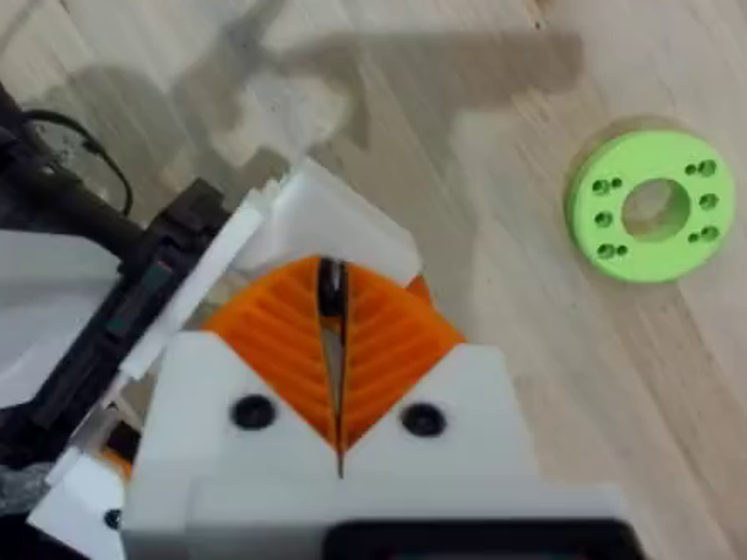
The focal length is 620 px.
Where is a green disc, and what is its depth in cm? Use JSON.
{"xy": [651, 255], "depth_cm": 36.0}
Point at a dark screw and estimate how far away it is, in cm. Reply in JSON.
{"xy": [255, 409], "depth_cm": 13.8}
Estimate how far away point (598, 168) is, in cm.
34.9
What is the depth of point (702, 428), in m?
0.410
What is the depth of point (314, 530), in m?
0.101
